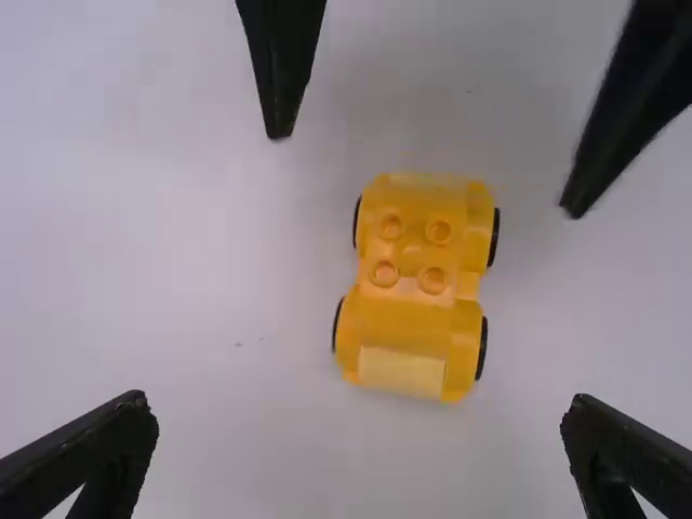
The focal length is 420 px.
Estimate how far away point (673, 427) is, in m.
0.167
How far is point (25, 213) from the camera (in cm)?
24.7
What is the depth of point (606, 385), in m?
0.174
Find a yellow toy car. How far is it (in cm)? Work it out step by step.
Location: (406, 335)
Endpoints: (400, 392), (439, 175)
Span in the image = √((439 − 400)² + (392 − 175)²) = 220 px
Actual span ≈ 8.5 cm
Distance = focal length × actual span ÷ span in the image = 420 × 8.5 ÷ 220 = 16.2 cm
